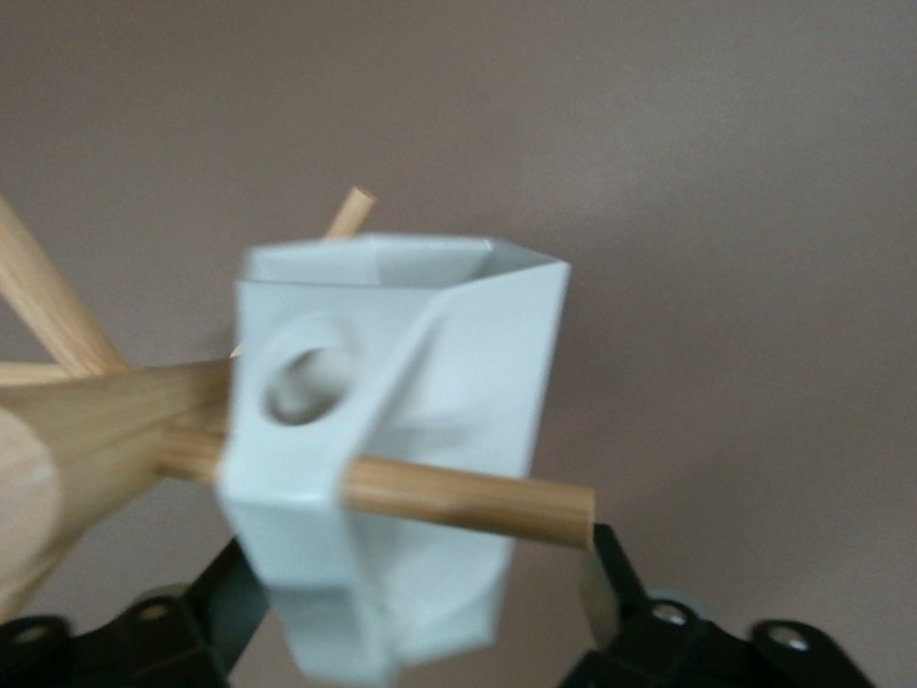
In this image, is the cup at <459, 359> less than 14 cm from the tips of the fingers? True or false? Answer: True
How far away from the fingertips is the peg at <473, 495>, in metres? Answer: 0.086 m
